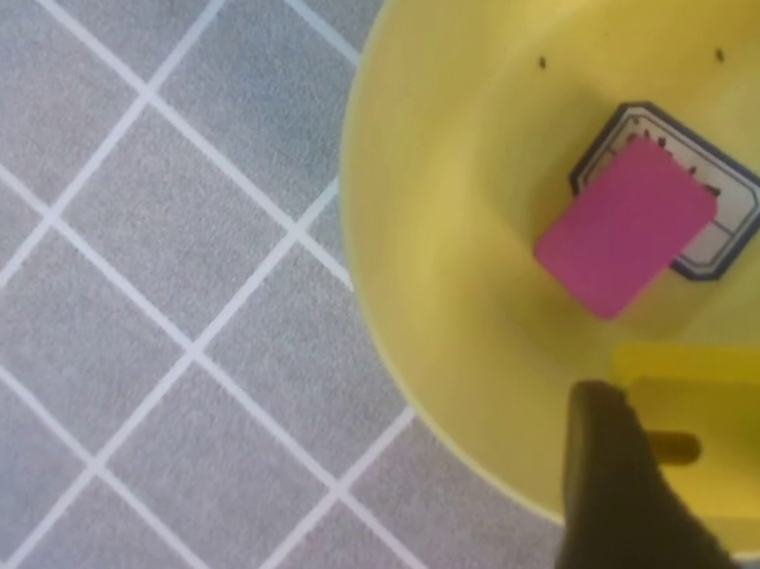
the pink block max extent - 3.3 centimetres.
the pink block width across - 2.2 centimetres.
measured distance the pink block at column 626, row 228 to the yellow bowl at column 435, row 197 - 3.9 centimetres.
